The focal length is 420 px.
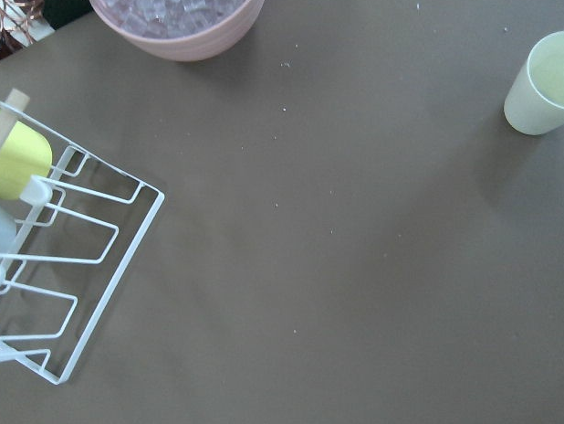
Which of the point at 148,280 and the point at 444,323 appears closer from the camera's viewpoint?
the point at 444,323

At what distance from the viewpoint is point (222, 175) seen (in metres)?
0.478

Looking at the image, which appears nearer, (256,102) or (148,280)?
(148,280)

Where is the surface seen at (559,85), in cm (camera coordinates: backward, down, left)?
(-44.0, -13.1, -28.7)

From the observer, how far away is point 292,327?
0.434 metres

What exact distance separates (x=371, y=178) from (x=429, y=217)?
7.2 cm

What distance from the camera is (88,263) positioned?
1.452 ft

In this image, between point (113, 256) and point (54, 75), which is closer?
point (113, 256)

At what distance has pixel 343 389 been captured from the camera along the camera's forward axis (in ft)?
1.364

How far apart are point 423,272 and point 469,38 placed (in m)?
0.270

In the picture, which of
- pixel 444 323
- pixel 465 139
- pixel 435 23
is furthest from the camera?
pixel 435 23

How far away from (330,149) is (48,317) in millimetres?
362

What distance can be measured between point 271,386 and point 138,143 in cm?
31.0

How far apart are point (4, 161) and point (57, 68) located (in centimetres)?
21.8

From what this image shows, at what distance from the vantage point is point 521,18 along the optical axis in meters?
0.479

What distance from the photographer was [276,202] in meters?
0.464

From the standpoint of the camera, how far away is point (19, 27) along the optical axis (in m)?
0.559

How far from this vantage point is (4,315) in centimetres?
47.1

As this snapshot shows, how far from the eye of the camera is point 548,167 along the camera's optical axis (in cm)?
44.1

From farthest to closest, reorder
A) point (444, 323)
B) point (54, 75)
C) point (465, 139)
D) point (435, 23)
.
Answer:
point (54, 75), point (435, 23), point (465, 139), point (444, 323)

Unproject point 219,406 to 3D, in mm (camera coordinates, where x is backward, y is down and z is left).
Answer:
(-425, 195, 63)

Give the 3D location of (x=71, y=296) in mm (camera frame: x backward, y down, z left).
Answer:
(-448, 90, 224)

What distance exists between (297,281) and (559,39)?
0.341 m
